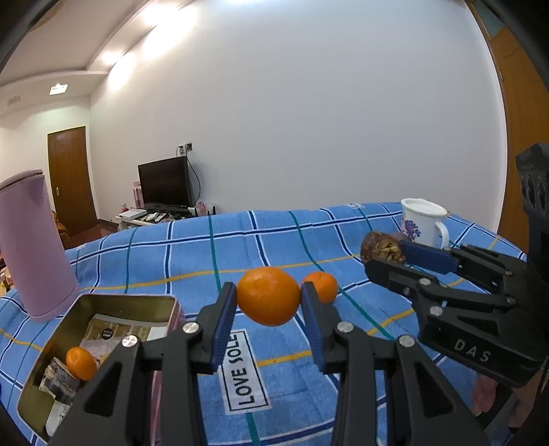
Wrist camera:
Q1. The open tin seen at [103, 302] — depth?
[A] 0.19 meters
[B] 0.10 meters
A1. A

Q2. What's the camera depth reading for the blue checked table seen at [192, 247]?
[A] 0.33 meters
[B] 0.16 meters
A2. A

Q3. For this image, determine the depth of the orange seen at [268, 296].
[A] 0.08 meters
[B] 0.11 meters
A3. B

Q4. Please report the distance between the lens and the spot at pixel [379, 293].
[A] 0.12 meters
[B] 0.24 meters
[C] 0.49 meters
[D] 0.06 meters
A4. B

Q5. Give me the range from the camera to the spot at pixel [253, 116].
[A] 1.29 meters
[B] 0.76 meters
A5. A

Q6. Work out which of the spot at pixel [427, 341] and the spot at pixel [375, 263] is closer to the camera.
[A] the spot at pixel [427, 341]
[B] the spot at pixel [375, 263]
A6. A

